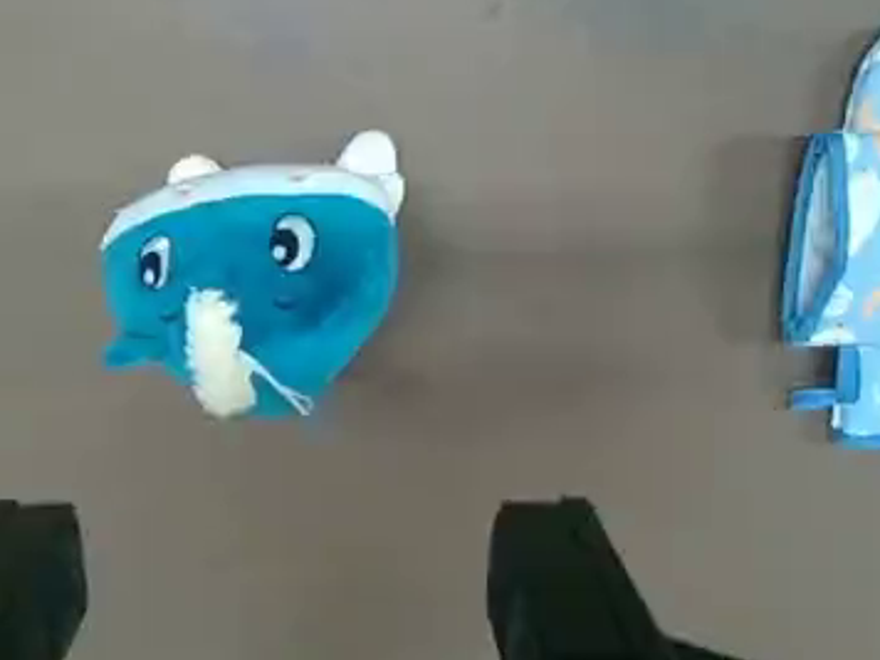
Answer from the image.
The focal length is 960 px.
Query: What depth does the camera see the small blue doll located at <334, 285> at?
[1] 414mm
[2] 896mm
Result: 1
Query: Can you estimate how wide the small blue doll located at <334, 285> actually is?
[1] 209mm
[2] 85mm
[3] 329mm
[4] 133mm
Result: 4
